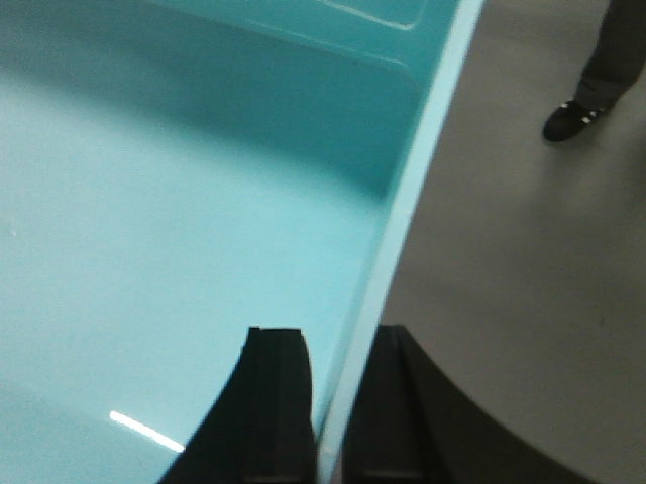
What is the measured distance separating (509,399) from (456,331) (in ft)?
0.65

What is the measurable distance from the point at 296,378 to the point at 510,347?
1.26 meters

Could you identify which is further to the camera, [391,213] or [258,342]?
[391,213]

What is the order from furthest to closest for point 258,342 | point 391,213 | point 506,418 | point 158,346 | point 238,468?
point 506,418 → point 158,346 → point 391,213 → point 258,342 → point 238,468

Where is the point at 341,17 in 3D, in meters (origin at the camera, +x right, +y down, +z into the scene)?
(0.008, -0.084, 0.201)

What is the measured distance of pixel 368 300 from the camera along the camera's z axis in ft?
0.36

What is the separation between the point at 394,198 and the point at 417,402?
0.193ft

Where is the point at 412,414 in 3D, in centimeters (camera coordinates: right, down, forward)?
(1.5, 3.1, 8.3)

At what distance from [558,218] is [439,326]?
1.343 ft

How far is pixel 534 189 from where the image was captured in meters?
1.30

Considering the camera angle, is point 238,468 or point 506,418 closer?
point 238,468

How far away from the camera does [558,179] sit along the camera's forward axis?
1297mm

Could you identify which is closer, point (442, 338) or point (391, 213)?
point (391, 213)

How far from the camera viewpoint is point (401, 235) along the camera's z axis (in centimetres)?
12.2

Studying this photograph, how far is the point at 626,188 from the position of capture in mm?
1267

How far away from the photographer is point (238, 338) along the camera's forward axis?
20.4 cm

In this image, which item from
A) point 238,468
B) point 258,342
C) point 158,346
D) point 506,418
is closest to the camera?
point 238,468

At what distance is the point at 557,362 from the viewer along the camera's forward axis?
48.02 inches

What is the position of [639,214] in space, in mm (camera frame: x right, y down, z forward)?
(607, -23, 957)

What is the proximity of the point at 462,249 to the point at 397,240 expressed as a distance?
1219 mm

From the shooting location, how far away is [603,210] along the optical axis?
49.69 inches

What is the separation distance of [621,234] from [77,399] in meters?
1.34

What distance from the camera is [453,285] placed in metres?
1.27
